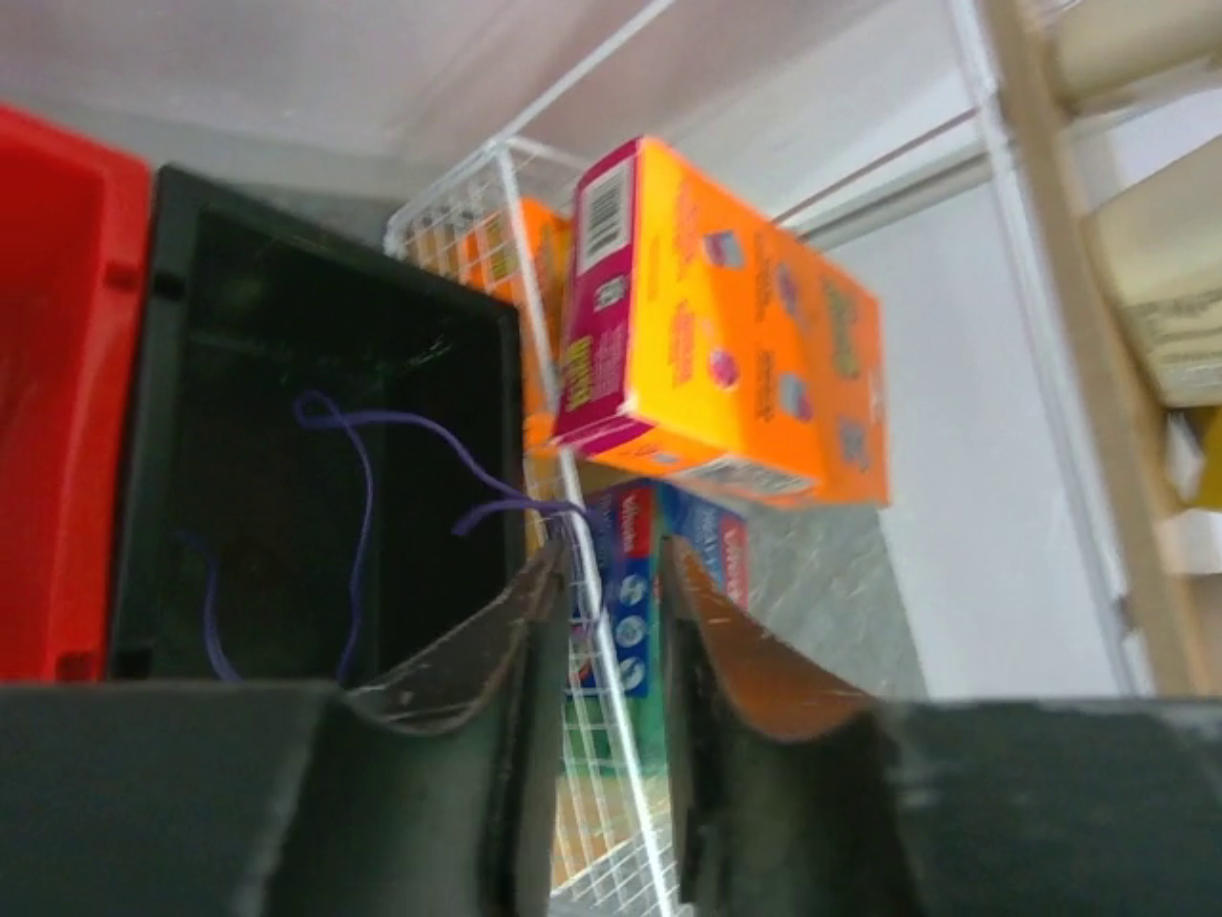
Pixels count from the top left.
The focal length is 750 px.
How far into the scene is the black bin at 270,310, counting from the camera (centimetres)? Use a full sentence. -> Relative to the camera, the black bin at 270,310 sits at a depth of 24.3 centimetres.
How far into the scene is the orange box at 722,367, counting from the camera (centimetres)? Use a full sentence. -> Relative to the camera, the orange box at 722,367 sits at a depth of 25.5 centimetres.
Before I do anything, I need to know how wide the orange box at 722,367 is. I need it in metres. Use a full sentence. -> The orange box at 722,367 measures 0.108 metres across.
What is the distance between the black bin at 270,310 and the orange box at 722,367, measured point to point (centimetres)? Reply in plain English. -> Straight-line distance, the black bin at 270,310 to the orange box at 722,367: 15.1 centimetres.
